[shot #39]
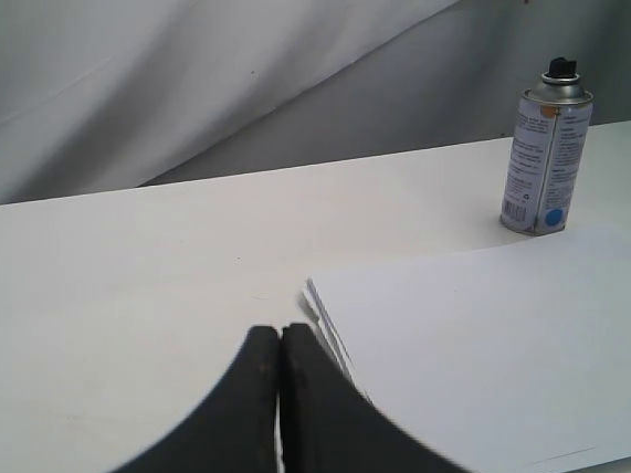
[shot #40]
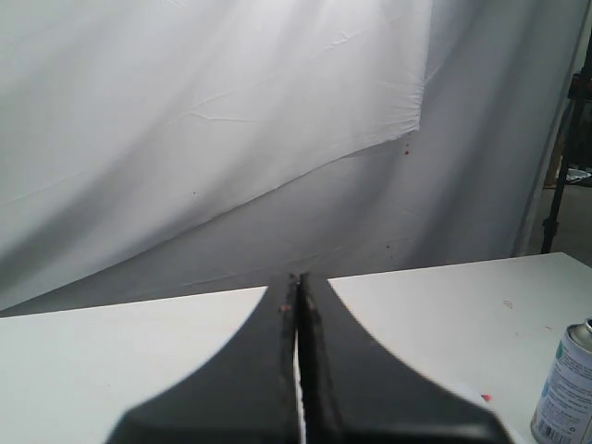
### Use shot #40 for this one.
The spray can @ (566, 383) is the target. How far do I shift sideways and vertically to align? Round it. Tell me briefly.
The move is 26 centimetres to the right and 25 centimetres down.

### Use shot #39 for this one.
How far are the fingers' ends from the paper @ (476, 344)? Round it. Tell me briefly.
It measures 32 centimetres.

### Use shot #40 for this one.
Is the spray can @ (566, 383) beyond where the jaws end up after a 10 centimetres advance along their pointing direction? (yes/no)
yes

